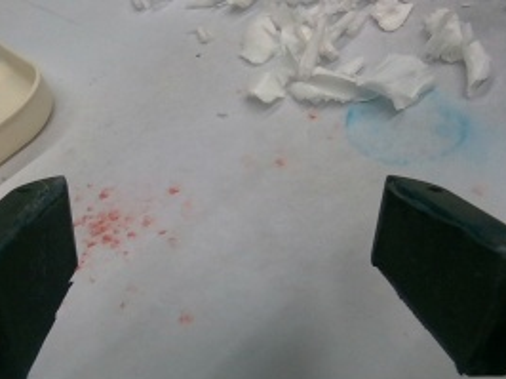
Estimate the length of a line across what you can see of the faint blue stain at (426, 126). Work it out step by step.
Real size ~ 4.5 cm
Opposite edges: (349, 139), (469, 119)
Apparent size = sqrt((469 - 349)**2 + (139 - 119)**2) = 122 px
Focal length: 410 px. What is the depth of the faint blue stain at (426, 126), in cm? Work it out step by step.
Depth = focal length * real size / apparent size = 410 * 4.5 / 122 = 15.1 cm
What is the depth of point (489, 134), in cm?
15.3
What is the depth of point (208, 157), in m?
0.180
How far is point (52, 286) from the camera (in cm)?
8.9
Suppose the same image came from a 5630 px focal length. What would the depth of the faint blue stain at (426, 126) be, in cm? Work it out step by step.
Depth = focal length * real size / apparent size = 5630 * 4.5 / 122 = 207.7 cm
